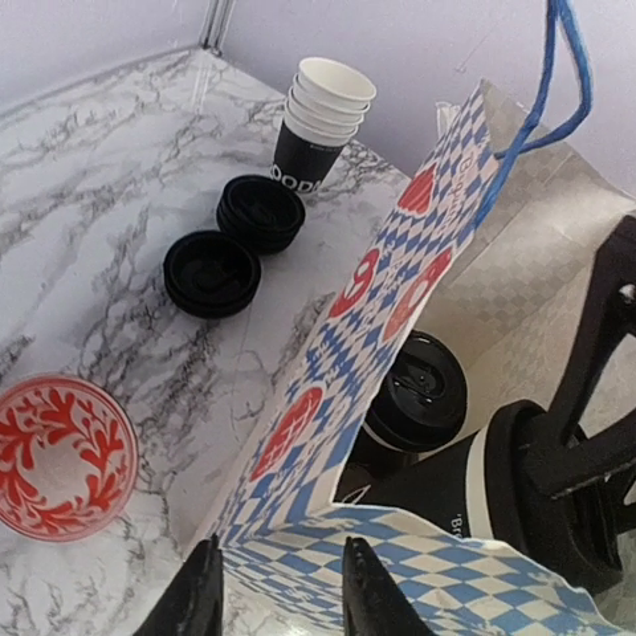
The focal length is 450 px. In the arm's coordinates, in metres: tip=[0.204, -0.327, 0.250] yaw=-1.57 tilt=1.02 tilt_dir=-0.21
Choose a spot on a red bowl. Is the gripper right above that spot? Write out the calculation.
Red bowl: pixel (56, 443)
Where the gripper would land: (176, 569)
Offset right in the picture ≈ -0.099 m
Offset up in the picture ≈ 0.083 m
Picture right, in the arm's axes = (cos(yaw), sin(yaw)) = (cos(-1.57), sin(-1.57)) = (0.001, -1.000)
Picture up, in the arm's axes = (-sin(yaw), cos(yaw)) = (1.000, 0.001)
Move = offset right * picture right + offset up * picture up = -0.099 * (0.001, -1.000) + 0.083 * (1.000, 0.001) = (0.083, 0.099) m
Goal = tip + move = (0.204, -0.327) + (0.083, 0.099) = (0.287, -0.228) m
Length of the move = sqrt(0.083^2 + 0.099^2) = 0.129 m
Lined up (within 0.02 m)? 0.129 >= 0.02, so no
